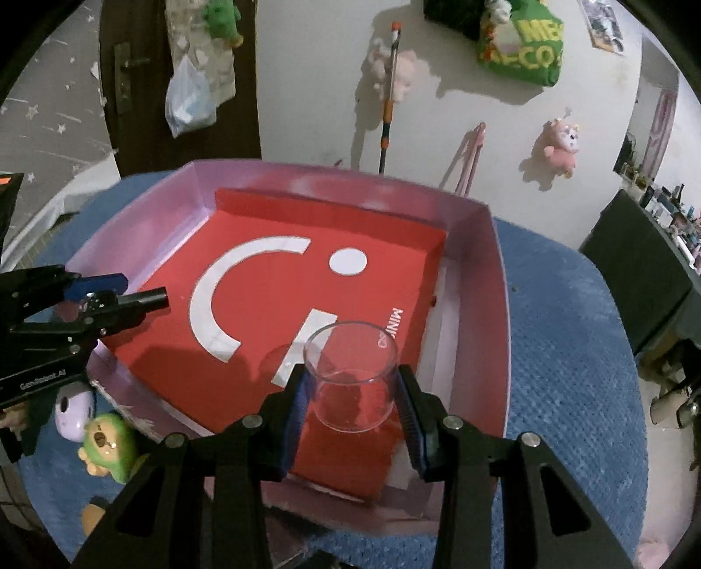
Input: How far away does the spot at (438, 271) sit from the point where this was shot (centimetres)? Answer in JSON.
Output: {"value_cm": 22.2}
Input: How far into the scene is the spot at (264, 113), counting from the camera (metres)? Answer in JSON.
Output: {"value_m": 1.062}
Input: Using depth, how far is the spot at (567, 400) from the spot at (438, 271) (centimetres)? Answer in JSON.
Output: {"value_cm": 16.0}
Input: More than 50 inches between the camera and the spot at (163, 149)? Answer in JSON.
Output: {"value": false}
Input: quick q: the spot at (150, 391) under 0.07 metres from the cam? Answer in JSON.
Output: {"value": false}
